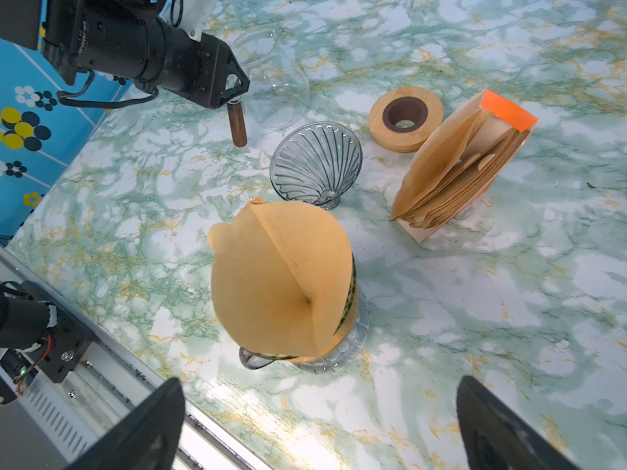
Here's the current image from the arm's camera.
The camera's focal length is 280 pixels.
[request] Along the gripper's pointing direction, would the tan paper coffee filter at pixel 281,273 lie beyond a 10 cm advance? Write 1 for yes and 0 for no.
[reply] 1
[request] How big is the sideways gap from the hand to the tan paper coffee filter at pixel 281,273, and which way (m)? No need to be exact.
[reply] 0.03 to the left
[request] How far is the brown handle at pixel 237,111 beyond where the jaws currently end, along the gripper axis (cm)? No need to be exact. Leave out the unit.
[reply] 37
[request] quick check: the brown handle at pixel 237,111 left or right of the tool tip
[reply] left
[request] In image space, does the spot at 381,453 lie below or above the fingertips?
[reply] below
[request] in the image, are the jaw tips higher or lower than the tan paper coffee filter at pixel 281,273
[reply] lower
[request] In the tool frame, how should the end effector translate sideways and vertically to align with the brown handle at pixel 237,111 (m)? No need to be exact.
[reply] 0.12 to the left, 0.05 up
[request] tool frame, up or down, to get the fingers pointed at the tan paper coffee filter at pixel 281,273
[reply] down
